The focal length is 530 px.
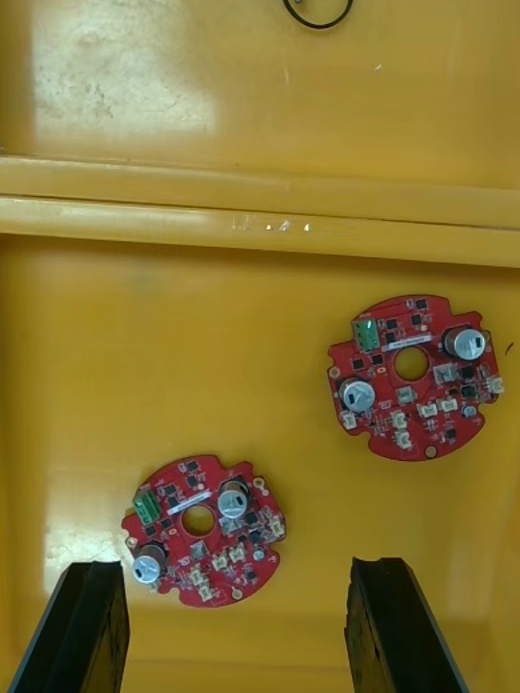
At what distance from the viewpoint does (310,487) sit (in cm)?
31.2

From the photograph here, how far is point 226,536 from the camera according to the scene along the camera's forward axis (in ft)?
1.00

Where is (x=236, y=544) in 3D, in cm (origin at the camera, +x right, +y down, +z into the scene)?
(-1.4, 11.4, 30.5)

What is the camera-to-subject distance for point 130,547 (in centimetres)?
31.1

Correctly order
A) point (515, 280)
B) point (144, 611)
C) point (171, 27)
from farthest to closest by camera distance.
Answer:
point (144, 611) > point (515, 280) > point (171, 27)

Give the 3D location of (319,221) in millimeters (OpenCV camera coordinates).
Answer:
(24, -51, 212)

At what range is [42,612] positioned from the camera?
0.33 meters

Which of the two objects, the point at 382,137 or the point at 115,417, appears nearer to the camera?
the point at 382,137

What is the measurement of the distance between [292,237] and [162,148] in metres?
0.10

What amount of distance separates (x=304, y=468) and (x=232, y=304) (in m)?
0.10

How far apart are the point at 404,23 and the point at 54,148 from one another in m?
0.19

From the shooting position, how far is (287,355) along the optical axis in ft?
0.95

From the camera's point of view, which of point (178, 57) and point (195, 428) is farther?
point (195, 428)

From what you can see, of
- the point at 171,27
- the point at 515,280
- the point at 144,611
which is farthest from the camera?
the point at 144,611

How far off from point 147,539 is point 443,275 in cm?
22.4

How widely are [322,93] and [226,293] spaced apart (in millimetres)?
113

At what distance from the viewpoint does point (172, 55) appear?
0.827ft

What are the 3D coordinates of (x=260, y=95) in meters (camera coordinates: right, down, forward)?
(0.000, -0.126, 0.259)

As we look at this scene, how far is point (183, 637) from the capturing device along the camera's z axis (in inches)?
13.24

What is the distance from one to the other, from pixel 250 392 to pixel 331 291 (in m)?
0.07

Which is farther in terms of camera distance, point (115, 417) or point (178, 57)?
point (115, 417)

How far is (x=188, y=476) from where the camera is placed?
305mm

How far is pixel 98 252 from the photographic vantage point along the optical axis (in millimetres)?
273
